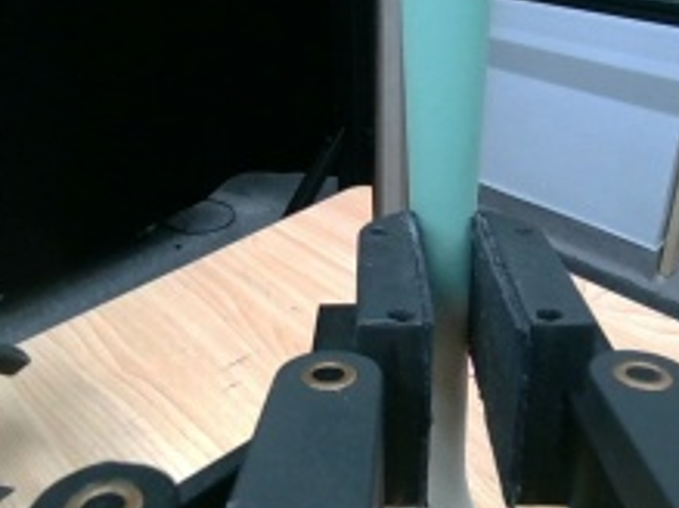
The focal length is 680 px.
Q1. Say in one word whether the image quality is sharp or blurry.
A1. Blurry

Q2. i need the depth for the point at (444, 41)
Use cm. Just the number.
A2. 8.3

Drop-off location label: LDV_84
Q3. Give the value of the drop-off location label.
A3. LDV_84

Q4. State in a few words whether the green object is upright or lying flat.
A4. It is upright

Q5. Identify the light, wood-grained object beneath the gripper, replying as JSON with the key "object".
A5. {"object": "table"}

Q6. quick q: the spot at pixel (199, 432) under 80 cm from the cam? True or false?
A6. true

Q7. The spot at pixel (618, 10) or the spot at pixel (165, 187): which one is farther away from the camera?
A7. spot at pixel (165, 187)

